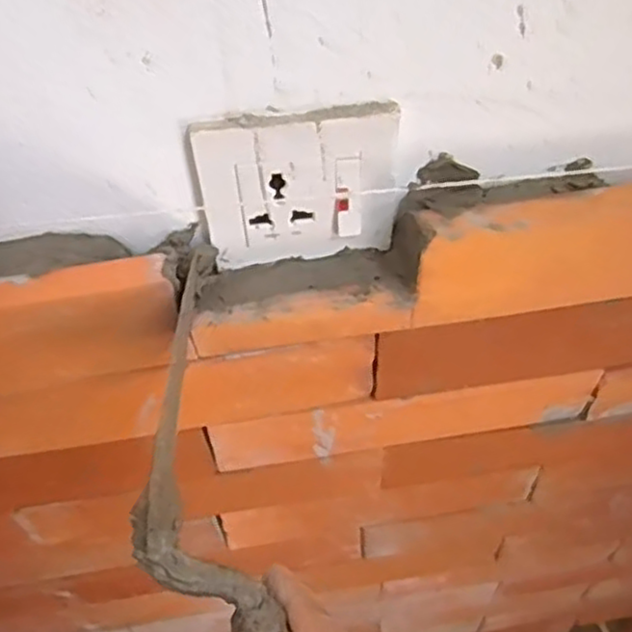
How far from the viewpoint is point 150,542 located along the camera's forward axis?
10.02 inches

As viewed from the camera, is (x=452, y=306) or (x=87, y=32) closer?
(x=87, y=32)

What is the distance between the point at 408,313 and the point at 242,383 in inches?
3.78

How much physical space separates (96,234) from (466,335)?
0.619 feet

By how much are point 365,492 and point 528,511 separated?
0.15 metres

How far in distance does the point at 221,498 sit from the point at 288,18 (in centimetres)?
32.5

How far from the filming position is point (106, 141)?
28.8 cm

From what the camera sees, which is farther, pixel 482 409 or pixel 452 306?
pixel 482 409

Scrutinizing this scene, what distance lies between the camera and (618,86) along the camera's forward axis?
29.7cm

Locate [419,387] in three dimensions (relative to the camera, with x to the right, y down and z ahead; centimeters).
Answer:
(5.8, 4.0, 39.9)

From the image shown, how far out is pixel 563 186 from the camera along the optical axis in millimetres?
325

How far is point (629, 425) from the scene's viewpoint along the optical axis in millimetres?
478

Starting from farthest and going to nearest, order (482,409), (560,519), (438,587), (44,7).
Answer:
(438,587) → (560,519) → (482,409) → (44,7)

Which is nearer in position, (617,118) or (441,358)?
(617,118)

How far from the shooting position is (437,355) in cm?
37.7

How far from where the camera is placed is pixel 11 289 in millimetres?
304

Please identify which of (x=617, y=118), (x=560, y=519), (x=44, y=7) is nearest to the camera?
(x=44, y=7)

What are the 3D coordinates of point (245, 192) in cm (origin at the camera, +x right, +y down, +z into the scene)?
(-3.1, -5.4, 31.0)

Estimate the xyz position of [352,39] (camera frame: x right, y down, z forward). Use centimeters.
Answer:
(1.4, -10.4, 26.6)

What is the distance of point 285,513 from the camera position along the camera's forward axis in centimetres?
51.3

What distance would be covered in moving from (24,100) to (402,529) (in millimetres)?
428

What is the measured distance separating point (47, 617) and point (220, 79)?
1.696 feet

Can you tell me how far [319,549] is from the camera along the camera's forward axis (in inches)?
22.38
